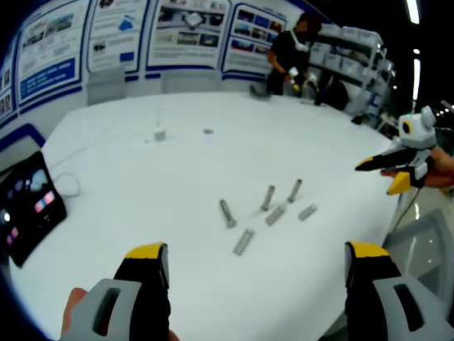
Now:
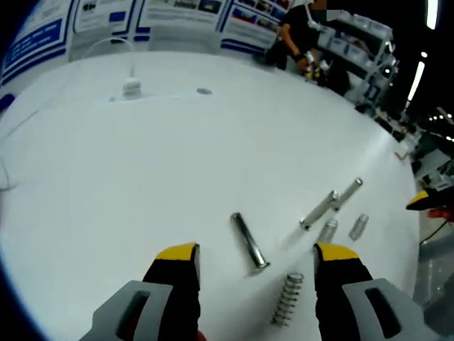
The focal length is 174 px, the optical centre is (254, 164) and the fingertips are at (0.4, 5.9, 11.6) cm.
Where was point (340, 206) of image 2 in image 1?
[293, 198]
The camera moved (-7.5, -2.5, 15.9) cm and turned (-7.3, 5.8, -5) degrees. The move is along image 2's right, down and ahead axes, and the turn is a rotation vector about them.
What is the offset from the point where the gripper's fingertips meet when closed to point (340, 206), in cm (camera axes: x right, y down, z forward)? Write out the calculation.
Same point in image 1: (293, 198)
Lens distortion: too large to triangulate
Depth by eye ≈ 21.8 cm
Right of the camera ≈ 12.0 cm
Down from the camera ≈ 5.9 cm
Offset = (right, down, depth) − fingertips = (12.0, 5.9, 21.8) − (0.4, 5.9, 11.6) = (11.6, 0.0, 10.2) cm
Is that point where the fingertips would close? no
